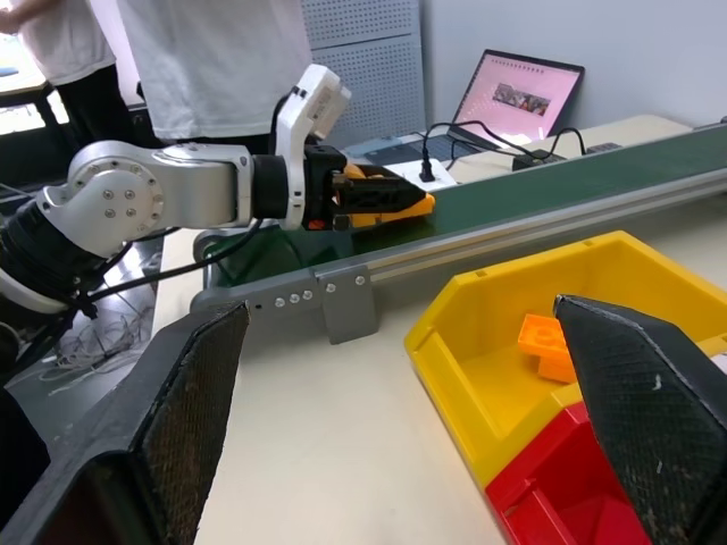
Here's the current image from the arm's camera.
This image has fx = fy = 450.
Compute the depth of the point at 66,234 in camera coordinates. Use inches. About 11.5 inches.
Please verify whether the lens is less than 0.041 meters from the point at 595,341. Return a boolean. False
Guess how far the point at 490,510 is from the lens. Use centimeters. About 25.6 centimeters.
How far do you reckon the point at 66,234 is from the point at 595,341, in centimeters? About 31.7 centimeters.
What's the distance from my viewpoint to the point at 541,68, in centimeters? About 100.5 centimeters.
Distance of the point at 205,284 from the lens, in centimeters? About 35.7 centimeters.
